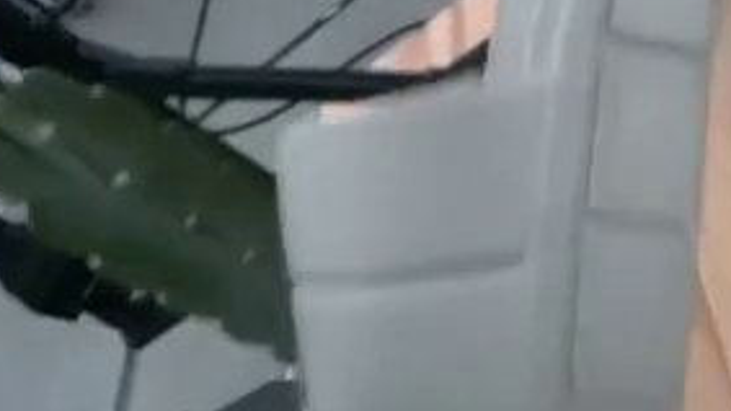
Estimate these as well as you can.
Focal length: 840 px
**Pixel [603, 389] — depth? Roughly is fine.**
114 mm

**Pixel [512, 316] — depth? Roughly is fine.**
115 mm

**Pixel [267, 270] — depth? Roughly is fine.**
372 mm

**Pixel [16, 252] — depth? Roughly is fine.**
869 mm

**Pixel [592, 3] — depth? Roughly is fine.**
121 mm

